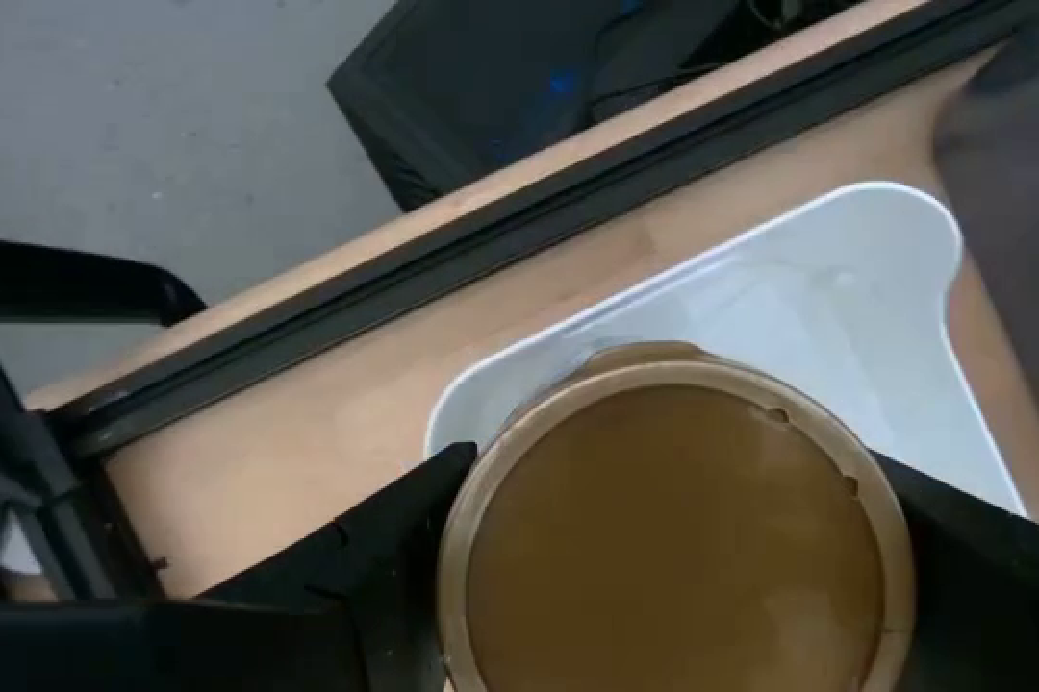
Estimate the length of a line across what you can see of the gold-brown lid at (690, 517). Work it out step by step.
True span ≈ 5.6 cm
Endpoints: (449, 517), (903, 517)
Apparent span = 903 - 449 = 454 px
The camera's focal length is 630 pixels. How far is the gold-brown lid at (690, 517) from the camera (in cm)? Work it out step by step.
Distance = focal length × true span / apparent span = 630 × 5.6 / 454 = 7.8 cm
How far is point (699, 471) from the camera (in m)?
0.078
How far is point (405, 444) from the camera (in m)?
0.228
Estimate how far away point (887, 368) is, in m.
0.211
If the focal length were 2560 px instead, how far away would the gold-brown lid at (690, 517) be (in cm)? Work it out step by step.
Distance = focal length × true span / apparent span = 2560 × 5.6 / 454 = 31.6 cm
